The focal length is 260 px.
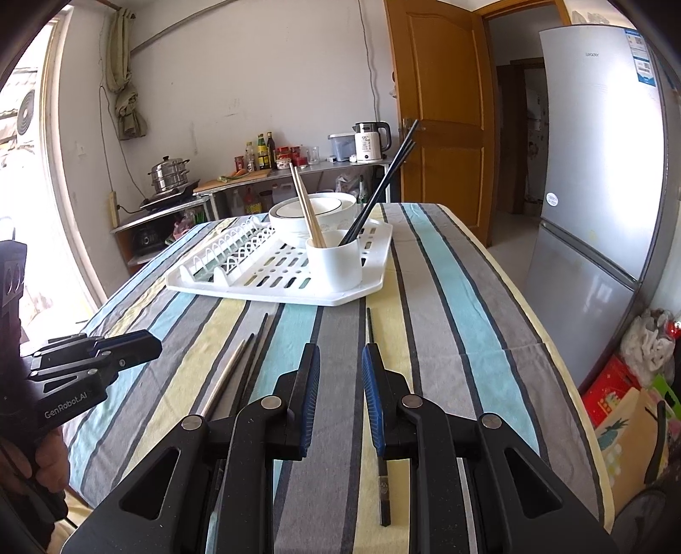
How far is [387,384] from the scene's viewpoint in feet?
0.29

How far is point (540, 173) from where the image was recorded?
2.47 meters

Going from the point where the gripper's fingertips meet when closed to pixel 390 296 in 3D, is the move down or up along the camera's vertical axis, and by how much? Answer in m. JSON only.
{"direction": "up", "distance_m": 0.024}

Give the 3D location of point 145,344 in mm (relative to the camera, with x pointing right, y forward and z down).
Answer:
(-143, 152, 43)

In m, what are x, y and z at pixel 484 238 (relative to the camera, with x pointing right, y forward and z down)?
(1.168, 1.850, -0.384)

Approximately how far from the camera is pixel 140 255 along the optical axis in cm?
139.3

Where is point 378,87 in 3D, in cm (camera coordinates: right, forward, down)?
(28.2, 145.9, -141.4)

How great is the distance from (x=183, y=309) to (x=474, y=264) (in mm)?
460

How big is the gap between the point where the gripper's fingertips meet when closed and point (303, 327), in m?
0.17

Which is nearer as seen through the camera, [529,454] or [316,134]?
[529,454]

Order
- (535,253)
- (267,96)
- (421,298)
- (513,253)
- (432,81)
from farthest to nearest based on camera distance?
(513,253) → (267,96) → (432,81) → (535,253) → (421,298)

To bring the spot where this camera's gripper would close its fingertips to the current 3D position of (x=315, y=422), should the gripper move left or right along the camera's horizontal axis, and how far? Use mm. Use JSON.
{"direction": "left", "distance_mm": 20}

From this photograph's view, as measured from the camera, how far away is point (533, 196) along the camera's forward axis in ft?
8.60

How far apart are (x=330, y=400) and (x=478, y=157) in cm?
189.7

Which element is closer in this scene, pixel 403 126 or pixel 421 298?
pixel 421 298

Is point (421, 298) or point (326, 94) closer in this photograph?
point (421, 298)

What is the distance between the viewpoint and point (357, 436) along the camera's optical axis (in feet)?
0.60

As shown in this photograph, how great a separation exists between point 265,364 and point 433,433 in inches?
8.66

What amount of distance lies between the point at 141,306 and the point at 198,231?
0.37m

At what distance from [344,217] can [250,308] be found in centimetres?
20.1

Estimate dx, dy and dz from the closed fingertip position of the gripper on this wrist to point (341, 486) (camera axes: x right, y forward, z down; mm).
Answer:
(1, 18, 105)

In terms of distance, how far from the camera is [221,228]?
0.66 metres

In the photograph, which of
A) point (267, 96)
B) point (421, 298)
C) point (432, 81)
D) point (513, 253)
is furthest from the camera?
point (513, 253)

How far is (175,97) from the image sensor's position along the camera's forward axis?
1227 mm

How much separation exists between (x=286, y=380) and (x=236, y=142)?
188.6 centimetres

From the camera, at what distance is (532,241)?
2.02m

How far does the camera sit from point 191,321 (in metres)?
0.32
